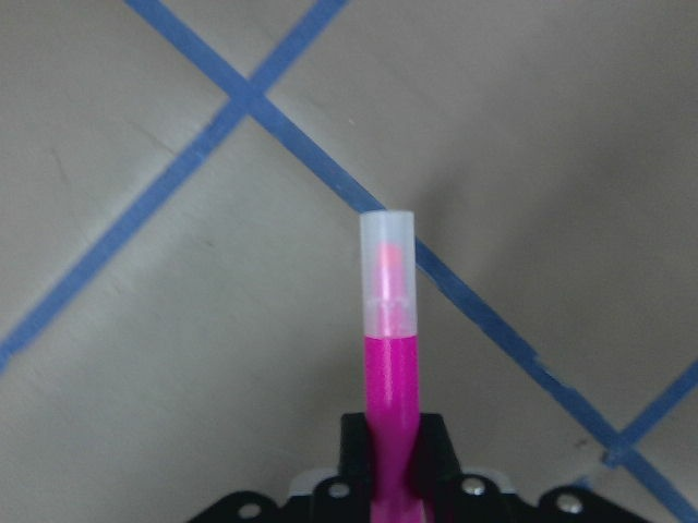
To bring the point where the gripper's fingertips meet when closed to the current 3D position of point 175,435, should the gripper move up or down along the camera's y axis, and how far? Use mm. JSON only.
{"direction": "down", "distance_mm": 22}

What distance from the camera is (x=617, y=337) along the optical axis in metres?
0.232

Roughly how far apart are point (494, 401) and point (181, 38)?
0.210 metres

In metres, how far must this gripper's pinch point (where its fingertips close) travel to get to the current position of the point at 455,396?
0.081

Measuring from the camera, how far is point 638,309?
0.230 metres

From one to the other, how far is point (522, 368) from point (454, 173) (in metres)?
0.095

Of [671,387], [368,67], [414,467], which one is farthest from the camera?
[671,387]

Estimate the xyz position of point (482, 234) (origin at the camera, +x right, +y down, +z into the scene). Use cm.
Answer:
(5.7, -1.1, 22.3)

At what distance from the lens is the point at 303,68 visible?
8.30 inches

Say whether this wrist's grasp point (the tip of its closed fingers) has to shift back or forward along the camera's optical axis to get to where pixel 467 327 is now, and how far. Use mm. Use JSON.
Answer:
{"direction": "forward", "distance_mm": 68}

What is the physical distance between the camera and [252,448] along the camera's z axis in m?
0.234

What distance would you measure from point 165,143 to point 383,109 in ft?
0.307

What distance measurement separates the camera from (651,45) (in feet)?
0.700

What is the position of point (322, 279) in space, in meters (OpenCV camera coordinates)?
(-0.014, 0.008, 0.224)

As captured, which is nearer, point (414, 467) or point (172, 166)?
point (414, 467)

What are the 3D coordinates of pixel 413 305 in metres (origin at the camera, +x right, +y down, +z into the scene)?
(0.018, 0.013, 0.149)

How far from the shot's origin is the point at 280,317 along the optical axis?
0.740ft

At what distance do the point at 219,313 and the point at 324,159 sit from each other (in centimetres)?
8.2

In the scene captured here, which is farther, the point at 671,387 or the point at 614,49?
the point at 671,387

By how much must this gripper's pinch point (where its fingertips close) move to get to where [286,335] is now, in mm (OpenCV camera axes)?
(-42, -25, 66)

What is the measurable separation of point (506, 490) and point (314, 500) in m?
0.046

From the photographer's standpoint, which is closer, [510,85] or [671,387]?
[510,85]

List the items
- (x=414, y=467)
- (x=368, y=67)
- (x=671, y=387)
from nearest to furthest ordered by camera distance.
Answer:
(x=414, y=467) → (x=368, y=67) → (x=671, y=387)

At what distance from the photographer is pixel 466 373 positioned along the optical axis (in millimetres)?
232

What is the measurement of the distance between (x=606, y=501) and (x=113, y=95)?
0.725 feet

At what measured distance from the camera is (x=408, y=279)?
14.9 cm

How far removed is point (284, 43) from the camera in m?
0.209
